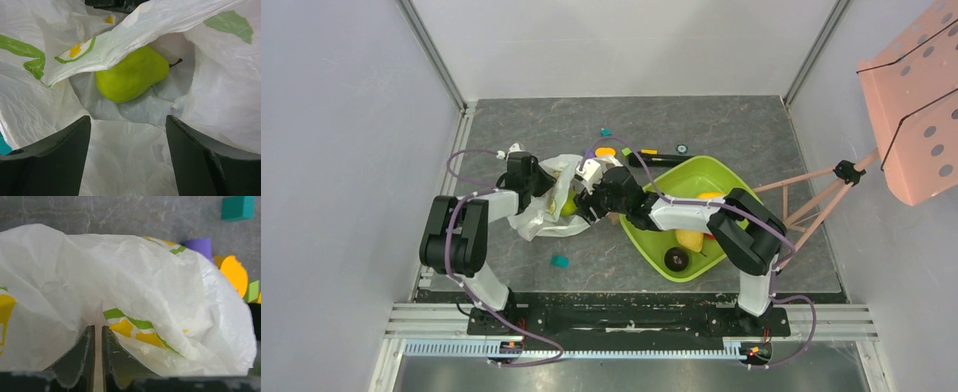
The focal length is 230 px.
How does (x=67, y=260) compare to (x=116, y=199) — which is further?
(x=116, y=199)

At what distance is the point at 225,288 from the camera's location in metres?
0.156

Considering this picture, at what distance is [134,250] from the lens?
0.438 ft

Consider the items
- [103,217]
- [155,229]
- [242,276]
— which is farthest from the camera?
[242,276]

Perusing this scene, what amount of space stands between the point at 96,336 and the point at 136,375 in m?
0.064

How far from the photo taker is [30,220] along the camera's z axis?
0.150 meters

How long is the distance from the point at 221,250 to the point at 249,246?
0.072 meters

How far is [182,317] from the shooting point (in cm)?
14.0

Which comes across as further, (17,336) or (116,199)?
(116,199)

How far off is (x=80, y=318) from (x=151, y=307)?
0.044 m

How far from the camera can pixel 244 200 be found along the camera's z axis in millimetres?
279

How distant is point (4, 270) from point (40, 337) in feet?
0.144

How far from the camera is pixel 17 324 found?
123mm

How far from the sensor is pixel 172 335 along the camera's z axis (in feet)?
0.447

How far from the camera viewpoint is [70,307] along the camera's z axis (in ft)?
0.448

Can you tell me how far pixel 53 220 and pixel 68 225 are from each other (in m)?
0.012

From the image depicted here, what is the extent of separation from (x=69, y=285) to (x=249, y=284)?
0.835ft

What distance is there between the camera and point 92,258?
12.5 cm

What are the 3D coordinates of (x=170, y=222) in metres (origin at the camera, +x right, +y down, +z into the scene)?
(0.038, -0.071, 0.239)

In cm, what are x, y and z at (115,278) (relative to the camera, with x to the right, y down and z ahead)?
(-0.9, -0.8, 12.7)

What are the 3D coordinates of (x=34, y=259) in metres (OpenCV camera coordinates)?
(-0.055, -0.020, 0.127)

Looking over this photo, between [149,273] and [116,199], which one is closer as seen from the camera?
[149,273]

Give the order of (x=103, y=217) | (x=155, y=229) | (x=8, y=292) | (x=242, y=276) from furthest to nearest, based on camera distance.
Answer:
(x=242, y=276)
(x=155, y=229)
(x=103, y=217)
(x=8, y=292)
